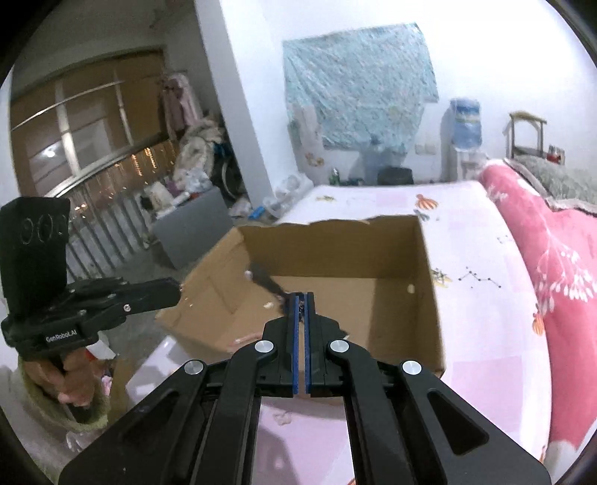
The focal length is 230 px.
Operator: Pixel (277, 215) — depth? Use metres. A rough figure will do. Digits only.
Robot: 1.6
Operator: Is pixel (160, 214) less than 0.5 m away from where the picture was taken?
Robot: No
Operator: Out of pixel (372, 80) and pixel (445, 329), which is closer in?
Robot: pixel (445, 329)
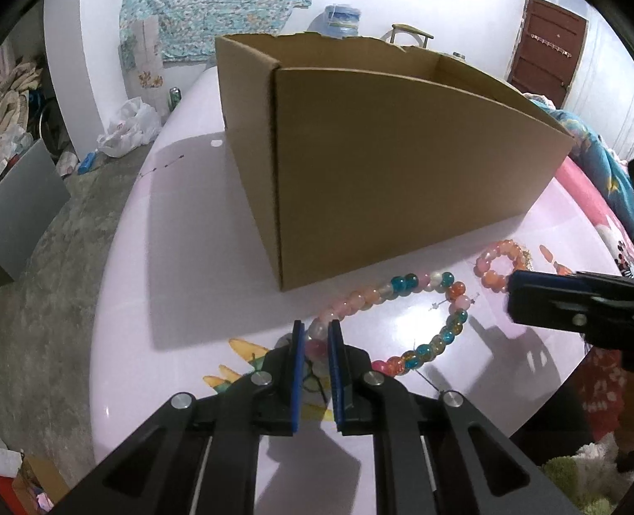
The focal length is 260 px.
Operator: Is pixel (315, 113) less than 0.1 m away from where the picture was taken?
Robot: Yes
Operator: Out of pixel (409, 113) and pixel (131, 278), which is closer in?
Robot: pixel (409, 113)
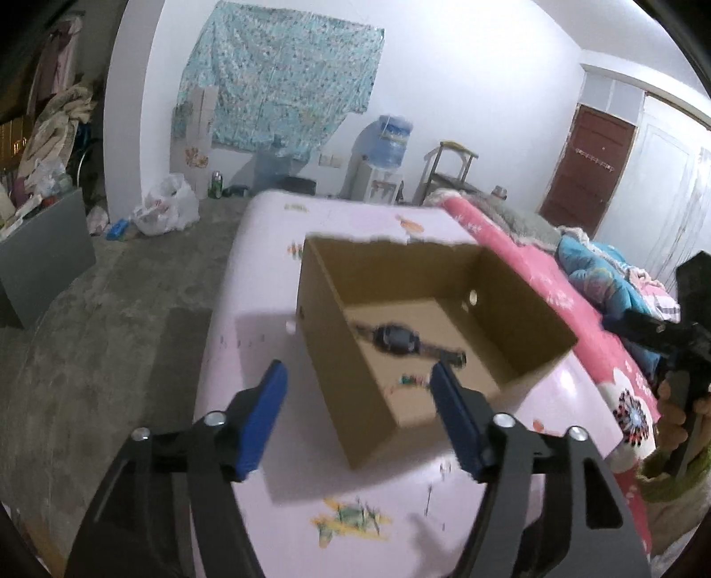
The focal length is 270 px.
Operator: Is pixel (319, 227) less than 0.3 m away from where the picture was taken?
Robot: No
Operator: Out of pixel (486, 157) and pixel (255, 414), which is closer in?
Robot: pixel (255, 414)
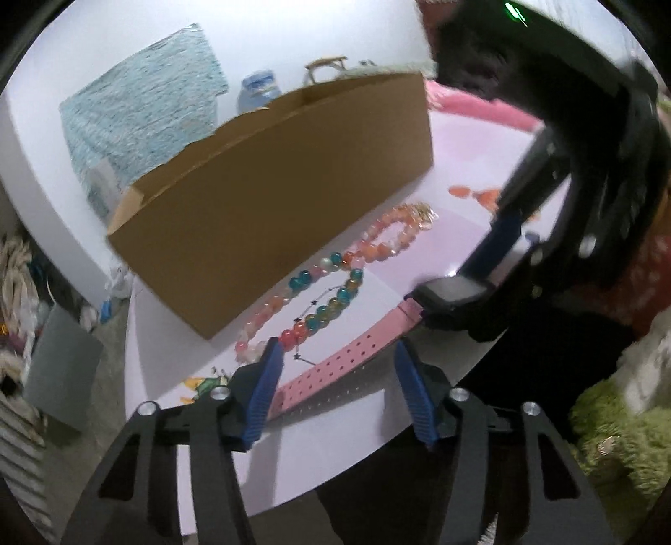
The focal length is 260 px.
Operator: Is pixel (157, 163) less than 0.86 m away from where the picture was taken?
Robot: No
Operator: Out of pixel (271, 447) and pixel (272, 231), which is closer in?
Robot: pixel (271, 447)
